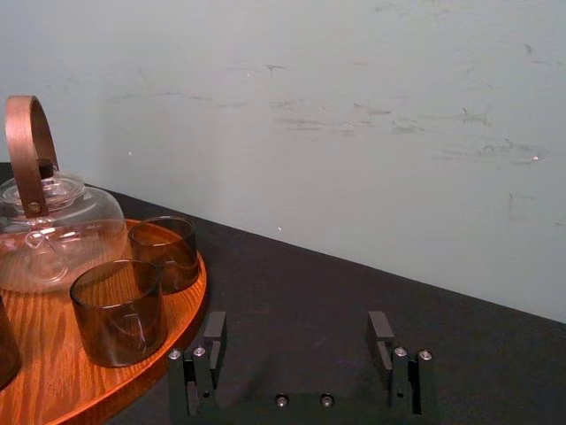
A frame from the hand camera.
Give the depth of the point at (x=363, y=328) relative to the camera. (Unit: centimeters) 32.2 centimeters
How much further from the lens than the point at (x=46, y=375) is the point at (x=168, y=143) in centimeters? 27.7 centimeters
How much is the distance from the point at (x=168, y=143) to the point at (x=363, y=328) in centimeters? 39.6 centimeters
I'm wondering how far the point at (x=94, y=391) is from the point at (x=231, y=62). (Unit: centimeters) 37.8 centimeters
